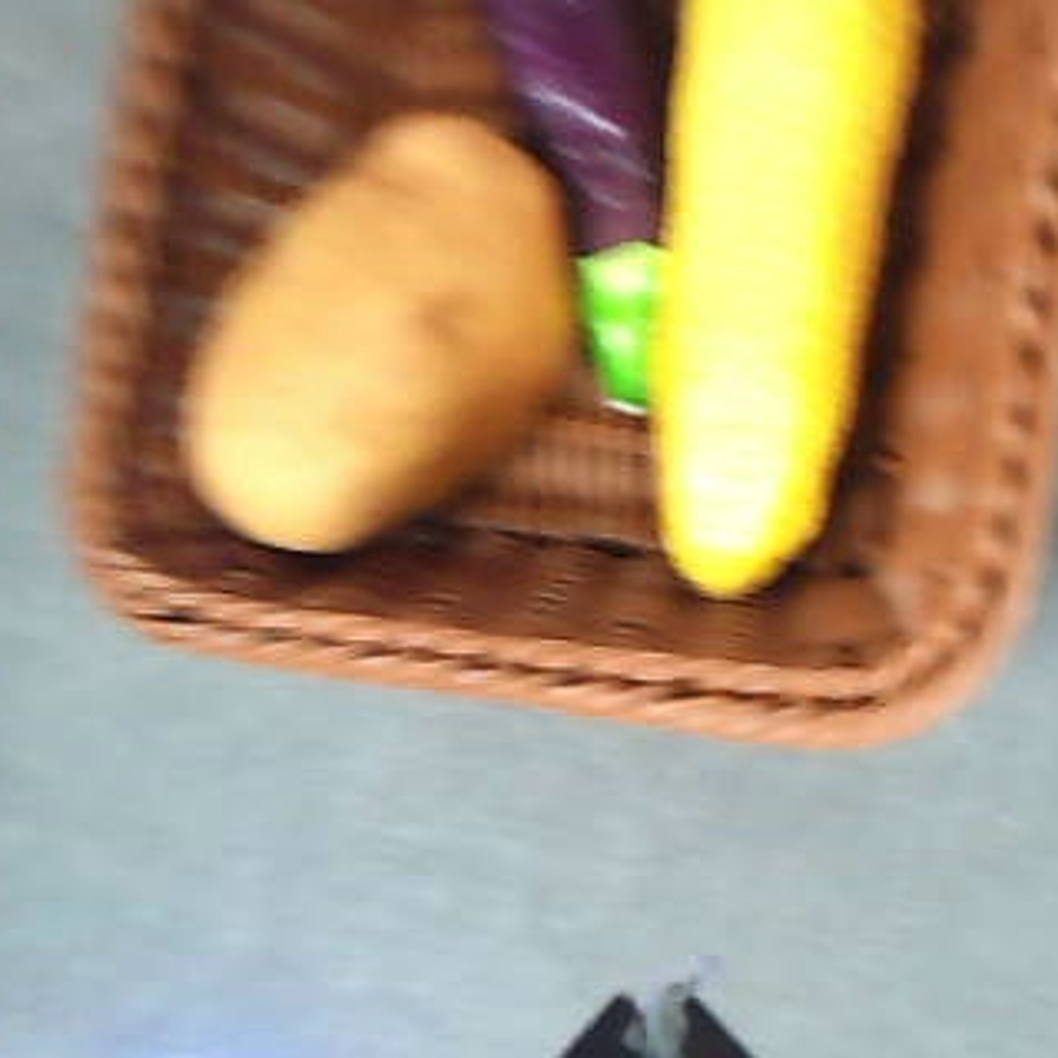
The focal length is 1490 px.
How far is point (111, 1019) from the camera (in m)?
0.379
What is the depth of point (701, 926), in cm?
34.2
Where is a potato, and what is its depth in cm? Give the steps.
Location: (379, 336)
Opposite edges: (218, 513), (551, 180)
Apparent span = sqrt((551 - 218)**2 + (513 - 180)**2) = 471 px
True span ~ 9.3 cm
Distance = focal length * true span / apparent span = 1490 * 9.3 / 471 = 29.4 cm
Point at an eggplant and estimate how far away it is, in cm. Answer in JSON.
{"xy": [572, 97], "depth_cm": 29.8}
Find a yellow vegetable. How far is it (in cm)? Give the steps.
Location: (774, 250)
Opposite edges: (671, 254), (875, 280)
Apparent span = sqrt((875 - 671)**2 + (280 - 254)**2) = 206 px
True span ~ 4.1 cm
Distance = focal length * true span / apparent span = 1490 * 4.1 / 206 = 29.7 cm
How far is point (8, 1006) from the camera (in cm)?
38.7
